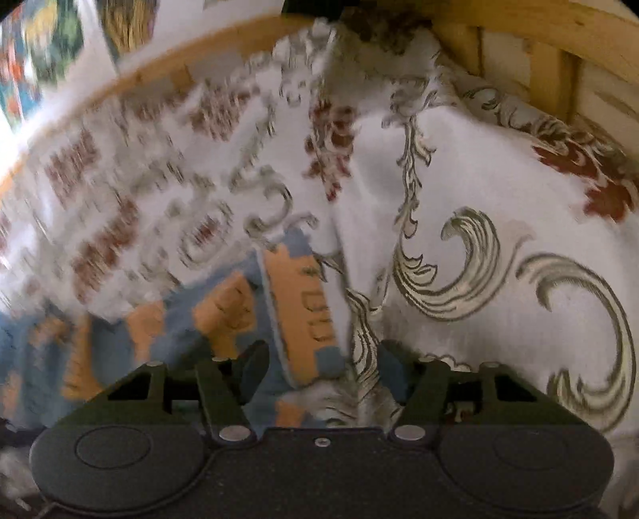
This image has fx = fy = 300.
<question>Depth of pixel [363, 401] from the viewer? I need it in millimetres. Digits only.</question>
<answer>148</answer>
<question>What's the distance from my viewpoint to pixel [520, 353]? I need it in millimetres. Digits only.</question>
<answer>93</answer>
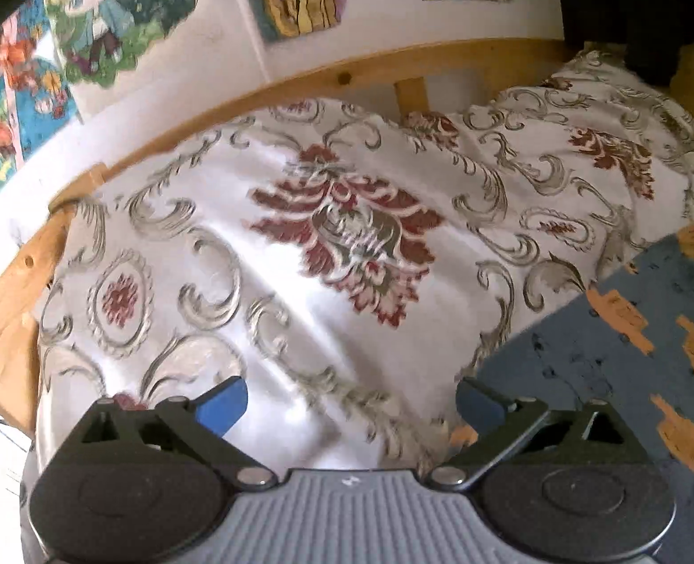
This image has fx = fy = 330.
<question>Depth of pixel [499, 212] from the viewer? I need it in millimetres. Digits only.</question>
<answer>287</answer>
<question>What's the distance from my viewpoint to pixel [231, 228]? I need it in millimetres. Digits only.</question>
<answer>227</answer>
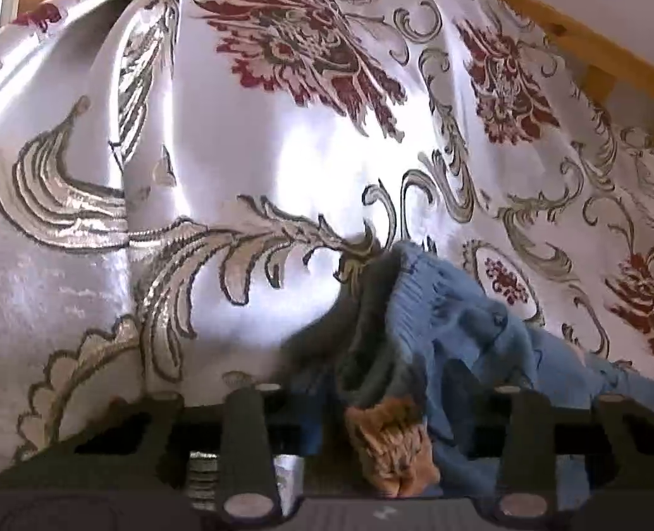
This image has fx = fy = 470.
<question>Depth of pixel [94, 329] from the viewer? I need it in millimetres. Digits only.</question>
<answer>91</answer>
<question>What's the distance from my viewpoint to pixel [350, 225]? I need it in millimetres. Digits only.</question>
<answer>205</answer>
